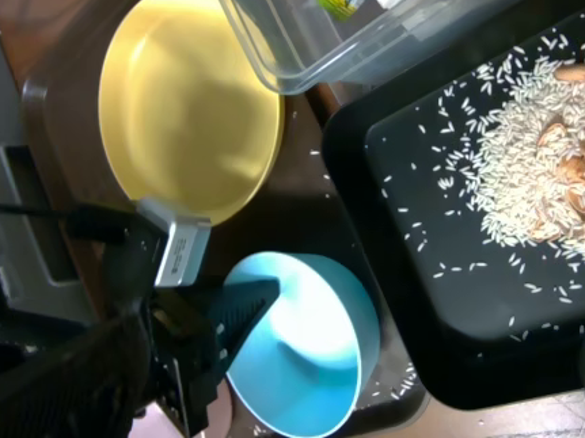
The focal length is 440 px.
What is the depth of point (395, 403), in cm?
30.3
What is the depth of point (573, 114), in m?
0.236
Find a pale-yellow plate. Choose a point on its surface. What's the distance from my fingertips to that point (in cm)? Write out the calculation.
Where the fingertips would meet: pixel (357, 353), depth ≈ 9.5 cm
Pale-yellow plate: pixel (192, 114), depth ≈ 34.9 cm
Forward = object depth − fingertip depth = 34.9 − 9.5 = 25.4 cm
Right of the fingertips ≈ -13.2 cm
Down from the fingertips ≈ -9.7 cm
Straight-line distance = √(forward² + right² + down²) = √(25.4² + (-13.2)² + (-9.7)²) = 30.2 cm
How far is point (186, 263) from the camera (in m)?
0.243
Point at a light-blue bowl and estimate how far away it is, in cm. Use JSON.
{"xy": [303, 365], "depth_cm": 31.9}
